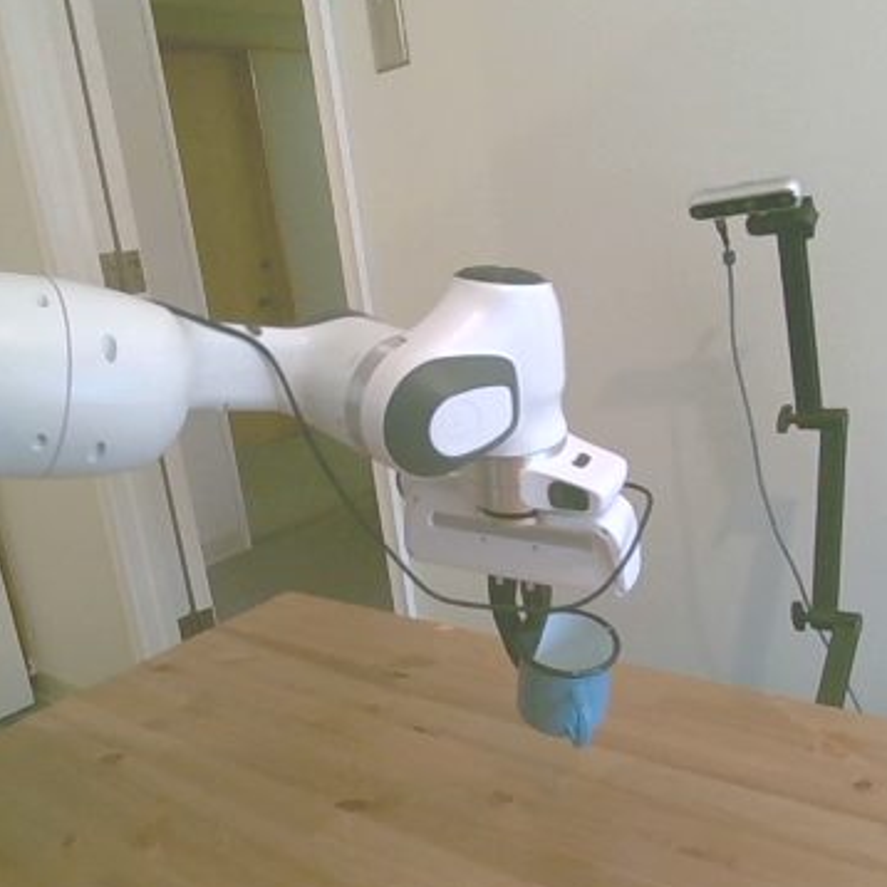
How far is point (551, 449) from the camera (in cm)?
72.8
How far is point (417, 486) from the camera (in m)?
0.804
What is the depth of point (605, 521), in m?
0.726
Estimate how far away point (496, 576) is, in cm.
81.5
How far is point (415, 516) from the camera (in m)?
0.818
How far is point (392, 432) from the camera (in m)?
0.640
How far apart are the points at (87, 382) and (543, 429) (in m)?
0.348
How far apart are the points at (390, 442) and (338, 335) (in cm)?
10.8
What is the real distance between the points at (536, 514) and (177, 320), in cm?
33.7
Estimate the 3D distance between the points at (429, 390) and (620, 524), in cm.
19.6
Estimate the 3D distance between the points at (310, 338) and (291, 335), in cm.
1.5
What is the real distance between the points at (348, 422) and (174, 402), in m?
0.179
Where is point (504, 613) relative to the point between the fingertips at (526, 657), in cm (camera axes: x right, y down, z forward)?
-2.1, -4.2, -2.5
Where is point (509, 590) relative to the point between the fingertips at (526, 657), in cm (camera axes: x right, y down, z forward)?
-1.8, -6.3, -3.9
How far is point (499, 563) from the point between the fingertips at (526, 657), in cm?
10.7
